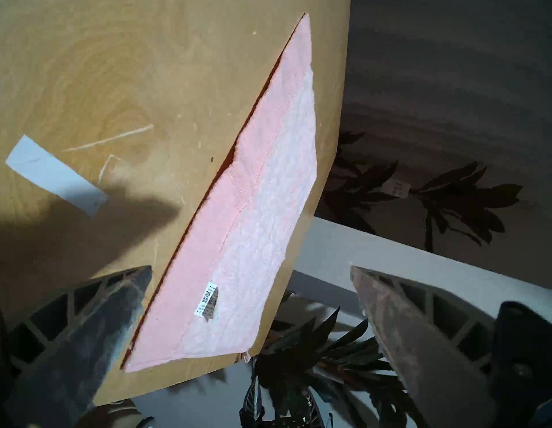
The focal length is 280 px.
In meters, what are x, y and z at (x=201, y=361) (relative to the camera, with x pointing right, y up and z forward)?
(-0.077, -0.157, 0.288)

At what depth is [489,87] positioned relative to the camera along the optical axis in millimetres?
958

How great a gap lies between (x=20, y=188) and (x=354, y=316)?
1501mm

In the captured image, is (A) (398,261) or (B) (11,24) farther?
(A) (398,261)

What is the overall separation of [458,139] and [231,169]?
55.43 inches

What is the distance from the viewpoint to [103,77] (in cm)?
9.1

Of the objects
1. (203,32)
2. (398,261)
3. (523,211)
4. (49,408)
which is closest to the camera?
(49,408)

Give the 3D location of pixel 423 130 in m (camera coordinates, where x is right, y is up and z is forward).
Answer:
(0.705, 0.388, 1.281)

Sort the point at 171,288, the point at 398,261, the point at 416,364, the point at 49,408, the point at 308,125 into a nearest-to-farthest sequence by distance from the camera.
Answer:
the point at 49,408 → the point at 416,364 → the point at 171,288 → the point at 308,125 → the point at 398,261

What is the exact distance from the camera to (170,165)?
0.475 feet

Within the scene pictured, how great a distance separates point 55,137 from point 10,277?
0.051m

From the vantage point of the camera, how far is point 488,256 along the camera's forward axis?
1.338 metres

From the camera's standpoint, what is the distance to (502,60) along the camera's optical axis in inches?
32.95

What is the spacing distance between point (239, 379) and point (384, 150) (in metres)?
1.386

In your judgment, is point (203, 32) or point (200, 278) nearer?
point (203, 32)

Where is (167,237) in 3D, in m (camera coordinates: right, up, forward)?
(-0.064, -0.015, 0.164)

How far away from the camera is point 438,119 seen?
1.195 m

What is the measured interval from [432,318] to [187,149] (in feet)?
0.456

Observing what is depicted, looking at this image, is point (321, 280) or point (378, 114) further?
point (378, 114)

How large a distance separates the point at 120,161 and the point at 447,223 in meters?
1.513

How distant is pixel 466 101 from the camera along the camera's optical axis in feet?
3.469

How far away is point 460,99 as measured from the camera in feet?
3.475

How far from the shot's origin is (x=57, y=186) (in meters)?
0.088
